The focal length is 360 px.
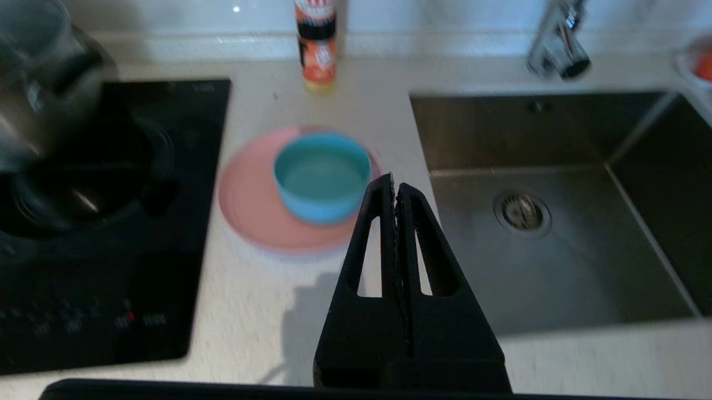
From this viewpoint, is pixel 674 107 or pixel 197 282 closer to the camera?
pixel 197 282

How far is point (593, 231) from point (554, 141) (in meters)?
0.188

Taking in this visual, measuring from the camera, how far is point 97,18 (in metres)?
0.555

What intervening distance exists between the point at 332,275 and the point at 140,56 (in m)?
0.510

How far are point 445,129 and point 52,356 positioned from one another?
0.616 metres

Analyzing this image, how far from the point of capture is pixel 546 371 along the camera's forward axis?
0.352 m

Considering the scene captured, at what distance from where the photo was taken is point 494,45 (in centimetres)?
66.1

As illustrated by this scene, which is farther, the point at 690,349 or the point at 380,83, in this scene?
the point at 380,83

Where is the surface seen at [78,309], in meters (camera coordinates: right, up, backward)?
(-0.285, -0.109, -0.363)

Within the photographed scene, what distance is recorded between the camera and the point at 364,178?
43.8 centimetres

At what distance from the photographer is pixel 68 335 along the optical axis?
0.347m

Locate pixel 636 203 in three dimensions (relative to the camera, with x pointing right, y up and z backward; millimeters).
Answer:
(564, 0, -719)

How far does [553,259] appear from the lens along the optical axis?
25.30 inches

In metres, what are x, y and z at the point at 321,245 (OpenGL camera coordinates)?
(-0.040, -0.047, -0.402)

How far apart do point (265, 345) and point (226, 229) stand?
14.9 cm

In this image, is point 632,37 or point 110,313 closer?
point 110,313

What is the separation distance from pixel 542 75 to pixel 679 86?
254 mm

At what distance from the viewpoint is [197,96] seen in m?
0.568

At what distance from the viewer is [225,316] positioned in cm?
37.0

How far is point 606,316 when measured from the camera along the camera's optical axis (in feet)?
1.910

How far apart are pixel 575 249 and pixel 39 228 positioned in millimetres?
813
